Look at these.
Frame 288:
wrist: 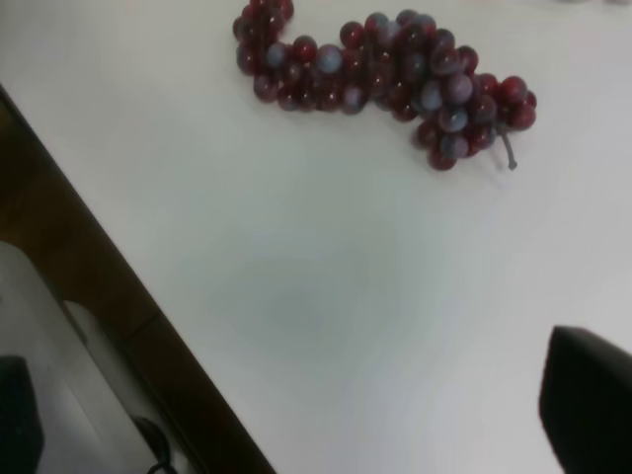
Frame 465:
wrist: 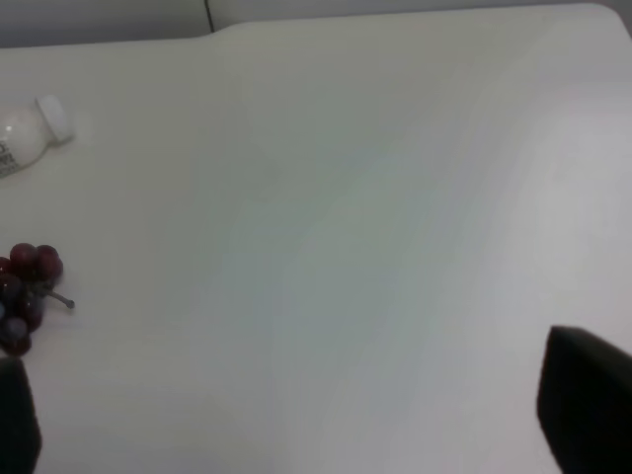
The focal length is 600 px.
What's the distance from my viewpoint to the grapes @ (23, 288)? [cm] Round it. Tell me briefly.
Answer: Roughly 39 cm from the viewpoint.
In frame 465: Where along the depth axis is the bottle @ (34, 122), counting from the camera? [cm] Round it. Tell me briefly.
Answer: 49 cm from the camera.
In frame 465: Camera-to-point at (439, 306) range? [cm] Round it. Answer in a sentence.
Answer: That's 41 cm.
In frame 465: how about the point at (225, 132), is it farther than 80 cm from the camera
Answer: No.
